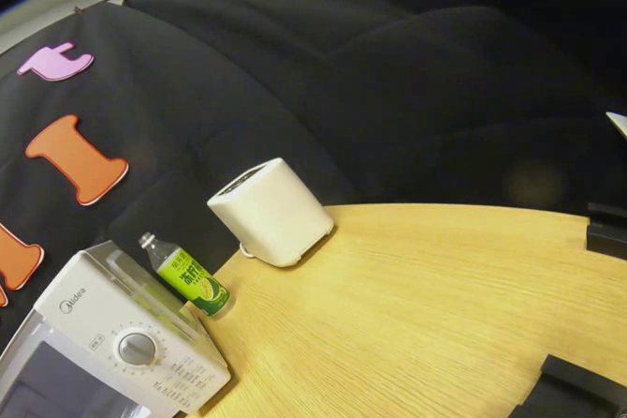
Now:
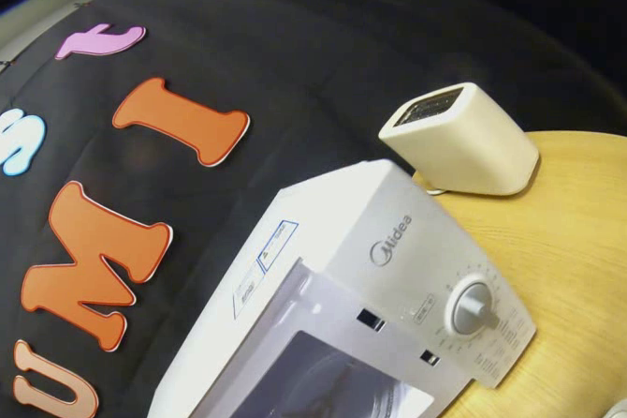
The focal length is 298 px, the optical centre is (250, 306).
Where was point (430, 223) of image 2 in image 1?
[98, 294]
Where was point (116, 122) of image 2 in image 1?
[28, 151]
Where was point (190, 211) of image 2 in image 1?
[61, 238]
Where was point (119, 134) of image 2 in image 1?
[28, 162]
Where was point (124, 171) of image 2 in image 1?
[23, 194]
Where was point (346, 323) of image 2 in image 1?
[60, 342]
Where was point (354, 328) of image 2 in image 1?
[65, 346]
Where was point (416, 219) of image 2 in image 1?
[89, 291]
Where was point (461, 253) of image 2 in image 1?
[123, 313]
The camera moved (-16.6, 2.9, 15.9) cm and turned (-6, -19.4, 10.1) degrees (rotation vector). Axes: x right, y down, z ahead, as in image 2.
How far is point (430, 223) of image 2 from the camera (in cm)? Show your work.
In image 1: (98, 294)
Lens distortion: too large to triangulate
Depth by eye ≈ 15.4 cm
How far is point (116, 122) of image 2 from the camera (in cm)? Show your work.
In image 1: (28, 151)
Lens distortion: too large to triangulate
Depth by eye ≈ 51.5 cm
